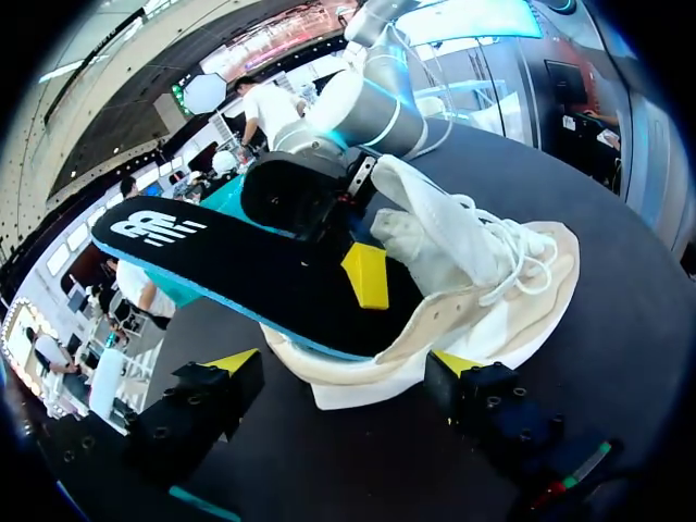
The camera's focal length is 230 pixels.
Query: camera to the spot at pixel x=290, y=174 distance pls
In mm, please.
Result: around 178 mm
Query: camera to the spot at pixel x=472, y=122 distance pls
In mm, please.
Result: around 1584 mm
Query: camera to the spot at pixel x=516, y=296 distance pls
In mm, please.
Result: around 116 mm
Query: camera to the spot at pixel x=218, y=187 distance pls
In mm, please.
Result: around 2002 mm
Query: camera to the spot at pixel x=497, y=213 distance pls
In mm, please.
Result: around 265 mm
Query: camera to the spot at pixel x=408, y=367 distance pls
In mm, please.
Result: around 129 mm
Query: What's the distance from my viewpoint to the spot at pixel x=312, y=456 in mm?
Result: around 152 mm
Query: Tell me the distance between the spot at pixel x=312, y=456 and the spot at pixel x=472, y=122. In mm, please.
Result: around 2403 mm
